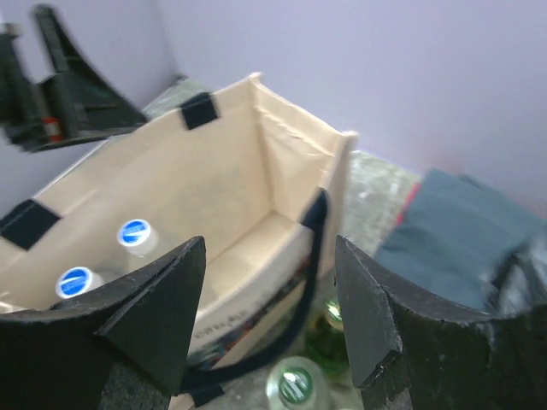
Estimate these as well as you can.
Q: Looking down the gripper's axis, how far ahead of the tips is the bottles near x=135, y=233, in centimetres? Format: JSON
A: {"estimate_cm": 9.8}
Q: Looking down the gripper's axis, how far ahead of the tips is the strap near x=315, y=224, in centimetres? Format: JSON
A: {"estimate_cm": 7.3}
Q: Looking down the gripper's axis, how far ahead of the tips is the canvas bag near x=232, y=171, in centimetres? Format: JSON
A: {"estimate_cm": 22.4}
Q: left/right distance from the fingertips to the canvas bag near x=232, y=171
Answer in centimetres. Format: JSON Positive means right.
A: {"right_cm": -5.8}
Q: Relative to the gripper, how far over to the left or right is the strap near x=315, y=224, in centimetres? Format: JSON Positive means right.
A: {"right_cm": 3.2}
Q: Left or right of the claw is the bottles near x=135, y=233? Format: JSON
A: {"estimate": "left"}
